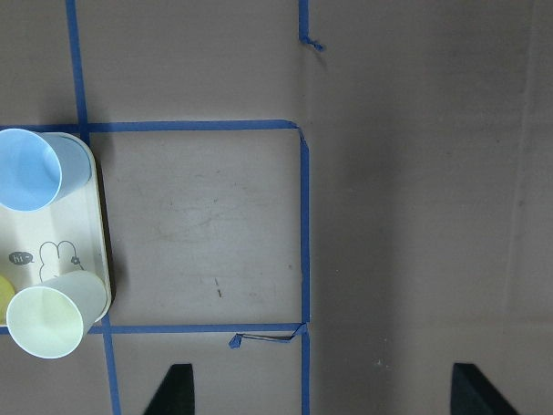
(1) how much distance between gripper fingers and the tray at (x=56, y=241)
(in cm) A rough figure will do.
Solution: 43 cm
